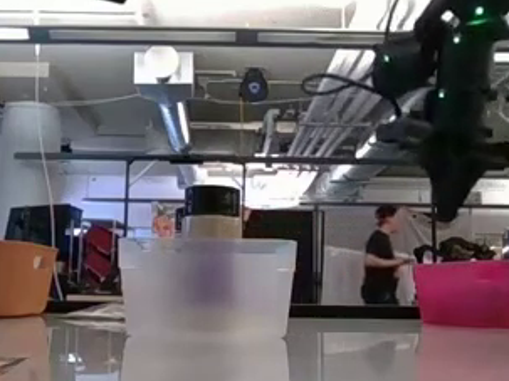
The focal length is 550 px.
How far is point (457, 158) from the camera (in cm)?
57.6
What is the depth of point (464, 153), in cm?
60.8
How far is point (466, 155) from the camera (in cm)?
60.6
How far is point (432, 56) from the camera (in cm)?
63.2
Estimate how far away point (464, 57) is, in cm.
58.3
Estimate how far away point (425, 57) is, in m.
0.62
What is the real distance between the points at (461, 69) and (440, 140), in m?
0.08
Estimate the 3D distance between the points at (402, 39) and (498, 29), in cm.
11.6
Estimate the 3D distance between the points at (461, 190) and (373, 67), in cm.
18.3
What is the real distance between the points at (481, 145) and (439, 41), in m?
0.13
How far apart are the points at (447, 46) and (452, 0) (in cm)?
4.6
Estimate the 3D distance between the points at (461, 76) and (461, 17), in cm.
7.2
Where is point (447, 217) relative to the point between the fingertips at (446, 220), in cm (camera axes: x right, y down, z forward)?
-0.2, -0.3, -0.9
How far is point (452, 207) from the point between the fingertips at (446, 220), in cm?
1.9
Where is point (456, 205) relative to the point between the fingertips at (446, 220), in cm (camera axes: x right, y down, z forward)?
0.7, -1.6, -1.1
